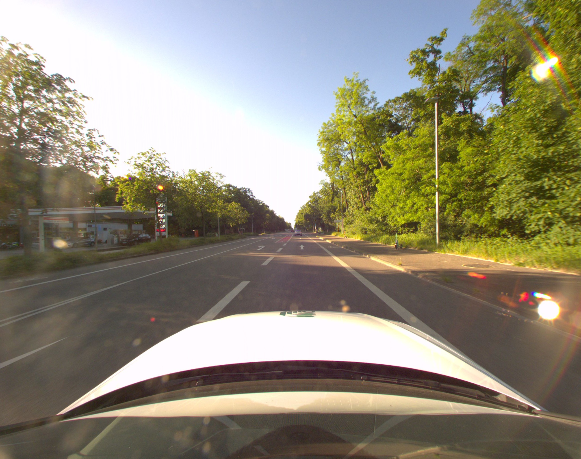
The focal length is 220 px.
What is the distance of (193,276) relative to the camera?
7544 mm

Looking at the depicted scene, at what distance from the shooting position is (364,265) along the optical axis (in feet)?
29.7

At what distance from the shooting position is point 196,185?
2986 cm

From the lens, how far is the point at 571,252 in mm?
6466

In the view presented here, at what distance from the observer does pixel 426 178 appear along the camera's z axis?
17.0 meters

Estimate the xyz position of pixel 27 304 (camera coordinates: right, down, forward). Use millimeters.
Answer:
(-6030, 1704, 4904)

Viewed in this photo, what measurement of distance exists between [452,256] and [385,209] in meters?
10.9

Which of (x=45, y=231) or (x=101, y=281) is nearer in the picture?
(x=101, y=281)

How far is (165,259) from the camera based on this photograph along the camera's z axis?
12783 millimetres

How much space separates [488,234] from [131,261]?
2015cm

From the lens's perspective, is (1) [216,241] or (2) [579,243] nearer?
(2) [579,243]

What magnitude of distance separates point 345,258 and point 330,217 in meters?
40.1

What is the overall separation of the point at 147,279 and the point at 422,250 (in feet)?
44.3

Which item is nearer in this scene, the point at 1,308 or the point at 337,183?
the point at 1,308

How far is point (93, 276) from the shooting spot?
330 inches

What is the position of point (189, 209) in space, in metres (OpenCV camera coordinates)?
(-14.66, -2.54, 30.40)

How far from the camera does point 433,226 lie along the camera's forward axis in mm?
13716

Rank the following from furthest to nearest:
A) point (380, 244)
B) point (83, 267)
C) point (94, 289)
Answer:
1. point (380, 244)
2. point (83, 267)
3. point (94, 289)

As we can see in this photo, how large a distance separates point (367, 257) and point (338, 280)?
5941mm

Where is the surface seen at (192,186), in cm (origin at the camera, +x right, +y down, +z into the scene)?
(-1361, -555, 2902)

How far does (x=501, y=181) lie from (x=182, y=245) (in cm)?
2548

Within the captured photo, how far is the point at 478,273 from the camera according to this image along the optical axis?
645 centimetres

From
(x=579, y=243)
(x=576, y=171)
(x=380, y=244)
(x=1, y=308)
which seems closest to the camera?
(x=1, y=308)
